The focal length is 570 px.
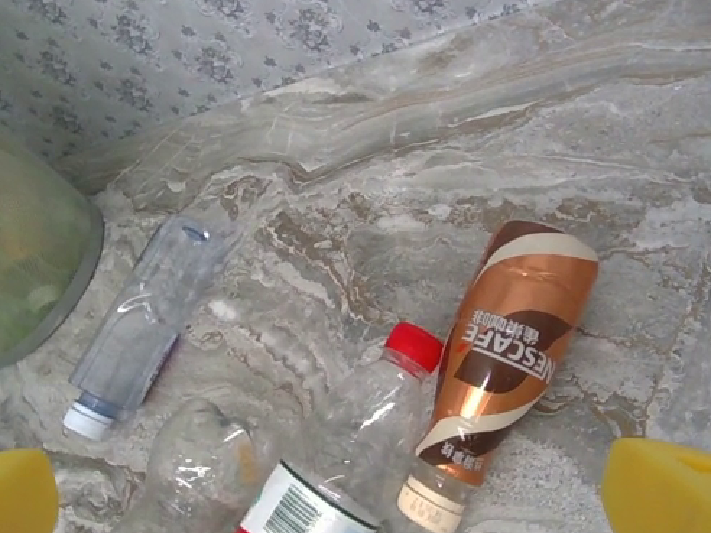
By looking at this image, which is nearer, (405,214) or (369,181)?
(405,214)

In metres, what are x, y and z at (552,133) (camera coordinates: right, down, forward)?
(0.138, -0.093, 0.402)

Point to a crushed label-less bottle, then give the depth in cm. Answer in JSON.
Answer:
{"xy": [185, 497], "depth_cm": 31.4}

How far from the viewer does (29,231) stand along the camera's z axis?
49.0cm

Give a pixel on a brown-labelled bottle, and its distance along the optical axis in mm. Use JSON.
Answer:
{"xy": [506, 344], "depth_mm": 282}

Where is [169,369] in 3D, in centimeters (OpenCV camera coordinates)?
(-14.8, 8.2, 44.3)

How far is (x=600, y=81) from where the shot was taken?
0.407 metres

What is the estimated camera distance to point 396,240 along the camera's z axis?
1.352ft

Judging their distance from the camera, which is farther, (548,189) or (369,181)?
(369,181)

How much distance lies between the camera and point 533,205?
379 millimetres

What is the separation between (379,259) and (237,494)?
0.601 ft

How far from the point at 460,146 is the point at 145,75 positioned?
0.375m

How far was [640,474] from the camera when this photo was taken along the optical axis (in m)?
0.087

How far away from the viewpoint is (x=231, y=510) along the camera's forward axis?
0.329m

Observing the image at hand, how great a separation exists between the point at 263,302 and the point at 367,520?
0.199 metres

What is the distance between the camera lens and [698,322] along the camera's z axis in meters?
0.303

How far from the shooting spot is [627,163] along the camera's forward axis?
36.6 cm

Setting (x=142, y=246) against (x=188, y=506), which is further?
(x=142, y=246)

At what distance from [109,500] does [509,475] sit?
0.285 metres
